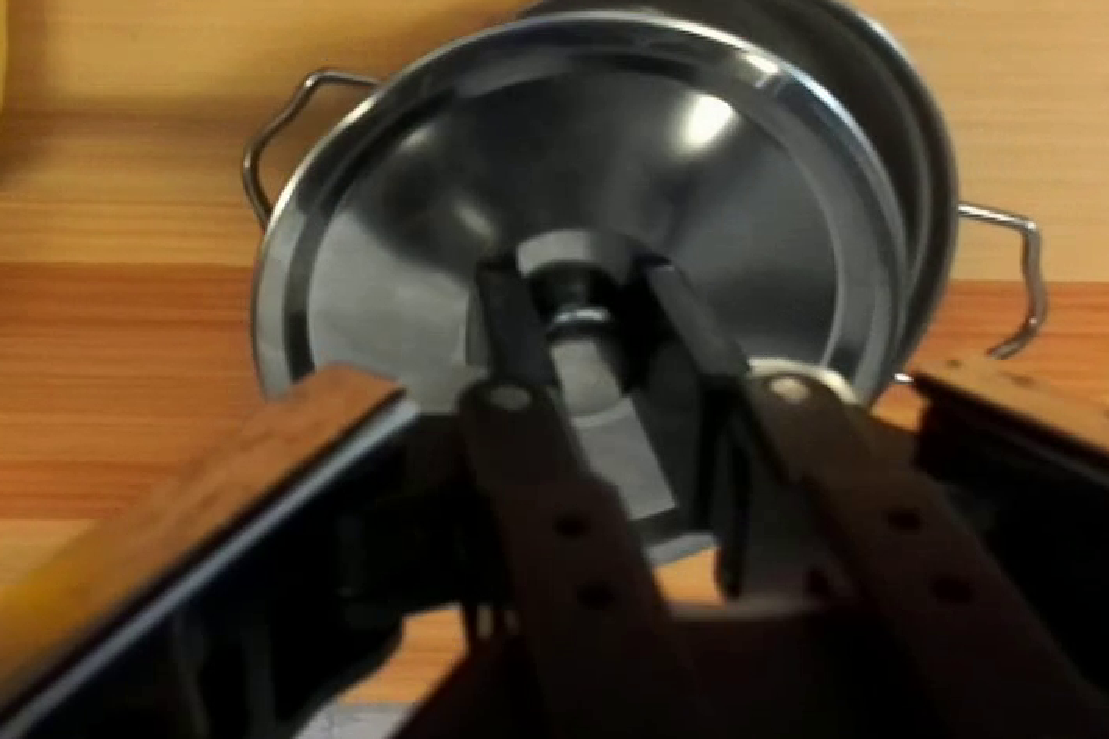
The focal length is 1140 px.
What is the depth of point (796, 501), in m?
0.107
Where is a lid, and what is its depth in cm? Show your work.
Location: (585, 131)
Edges: (275, 212), (895, 204)
Size in pixels = √((895 − 275)² + (212 − 204)²) = 620 px
True size ≈ 9.8 cm
Distance from the camera = focal length × true size ÷ size in pixels = 1140 × 9.8 ÷ 620 = 18.0 cm
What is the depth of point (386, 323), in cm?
18.5
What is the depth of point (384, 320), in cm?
18.5
